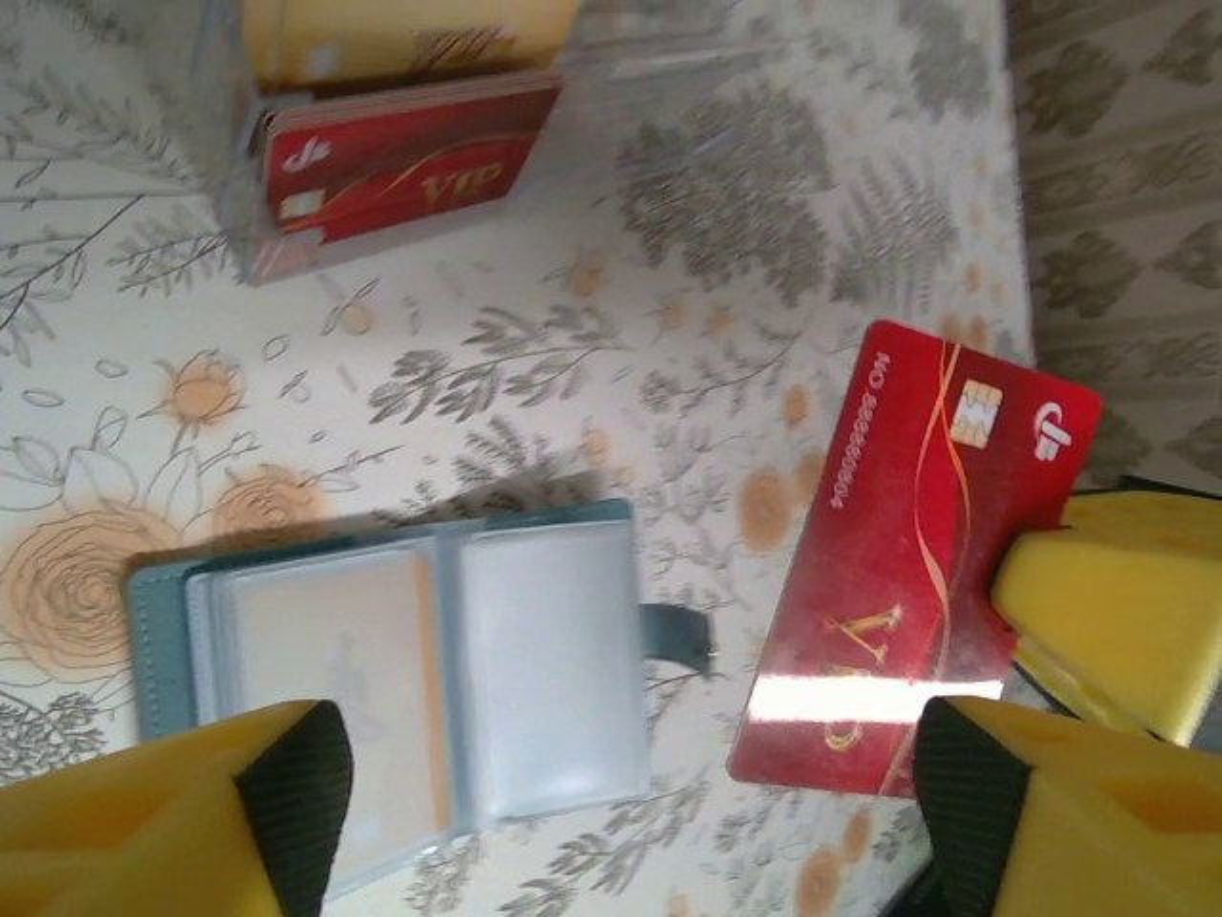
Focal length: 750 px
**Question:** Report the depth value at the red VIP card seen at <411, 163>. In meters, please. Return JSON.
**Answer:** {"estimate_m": 0.198}

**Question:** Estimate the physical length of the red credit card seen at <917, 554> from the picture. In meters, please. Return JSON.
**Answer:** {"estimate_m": 0.084}

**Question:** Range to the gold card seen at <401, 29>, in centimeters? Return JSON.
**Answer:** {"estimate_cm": 17.3}

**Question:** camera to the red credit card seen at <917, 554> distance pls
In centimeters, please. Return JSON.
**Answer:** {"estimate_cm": 13.5}

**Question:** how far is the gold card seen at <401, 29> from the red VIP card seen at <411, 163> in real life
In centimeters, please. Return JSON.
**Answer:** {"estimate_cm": 3.3}

